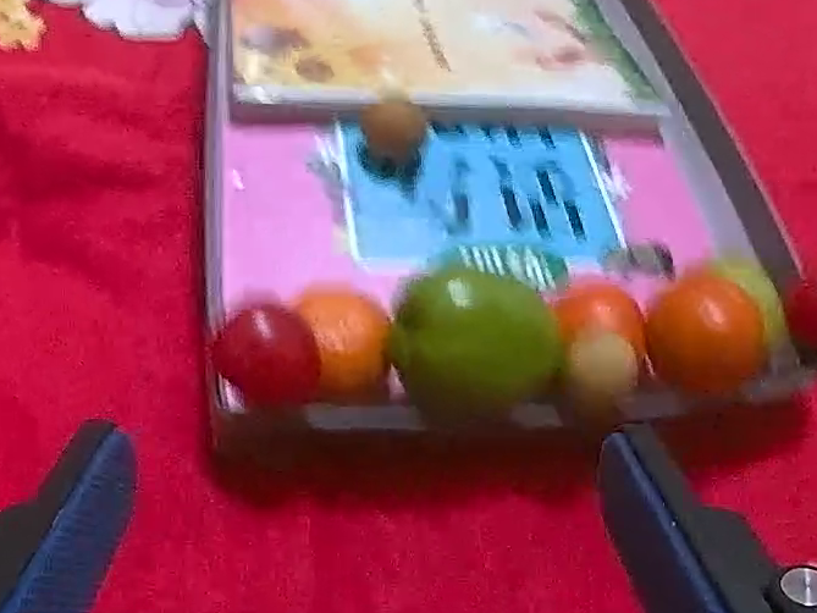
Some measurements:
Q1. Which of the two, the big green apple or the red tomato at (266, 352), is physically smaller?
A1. the red tomato

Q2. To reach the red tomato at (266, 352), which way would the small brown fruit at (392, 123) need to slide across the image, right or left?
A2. left

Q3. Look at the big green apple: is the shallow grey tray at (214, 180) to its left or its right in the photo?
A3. left

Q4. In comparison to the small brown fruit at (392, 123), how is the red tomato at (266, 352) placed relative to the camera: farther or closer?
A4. closer

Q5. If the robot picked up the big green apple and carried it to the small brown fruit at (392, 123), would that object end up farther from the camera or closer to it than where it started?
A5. farther

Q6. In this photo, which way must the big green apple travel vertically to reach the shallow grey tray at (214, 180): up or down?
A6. up

